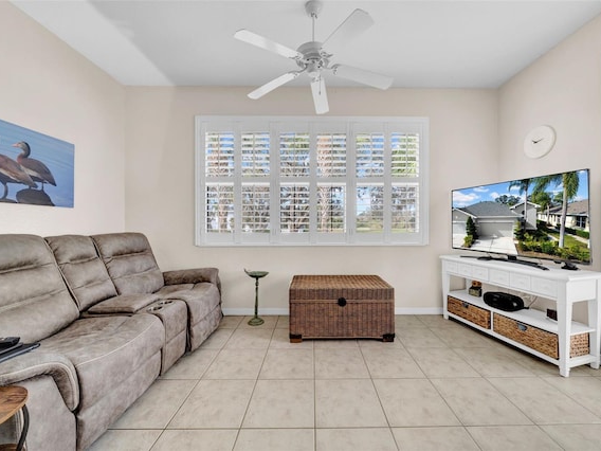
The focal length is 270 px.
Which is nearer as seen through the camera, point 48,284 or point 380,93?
point 48,284

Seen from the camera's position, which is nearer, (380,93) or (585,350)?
(585,350)

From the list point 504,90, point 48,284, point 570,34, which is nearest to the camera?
point 48,284

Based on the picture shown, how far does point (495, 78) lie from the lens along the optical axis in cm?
314

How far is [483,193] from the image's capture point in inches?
113

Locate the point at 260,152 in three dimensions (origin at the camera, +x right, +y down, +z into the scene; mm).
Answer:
(-484, -902, 3429)

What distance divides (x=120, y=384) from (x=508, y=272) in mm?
3082

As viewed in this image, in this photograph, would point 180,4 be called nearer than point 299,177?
Yes

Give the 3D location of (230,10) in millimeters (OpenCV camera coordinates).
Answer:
(-556, -1720, 2214)

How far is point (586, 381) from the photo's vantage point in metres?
1.92

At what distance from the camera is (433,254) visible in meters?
3.40

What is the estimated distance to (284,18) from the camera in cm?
226

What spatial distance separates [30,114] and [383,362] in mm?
3556

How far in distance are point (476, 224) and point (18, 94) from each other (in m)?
4.31

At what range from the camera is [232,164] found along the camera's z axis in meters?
3.45

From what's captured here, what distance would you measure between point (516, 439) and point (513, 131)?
10.2ft

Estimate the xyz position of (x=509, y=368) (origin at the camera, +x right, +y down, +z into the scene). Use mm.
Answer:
(1677, 1148, 2120)

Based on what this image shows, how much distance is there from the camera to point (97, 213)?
310cm

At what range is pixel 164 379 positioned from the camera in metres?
2.13

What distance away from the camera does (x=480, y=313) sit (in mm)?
2704

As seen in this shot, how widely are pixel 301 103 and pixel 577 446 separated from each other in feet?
12.1

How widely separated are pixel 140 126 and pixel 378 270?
11.4 ft

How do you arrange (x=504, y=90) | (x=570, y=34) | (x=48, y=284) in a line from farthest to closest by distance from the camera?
(x=504, y=90) > (x=570, y=34) > (x=48, y=284)
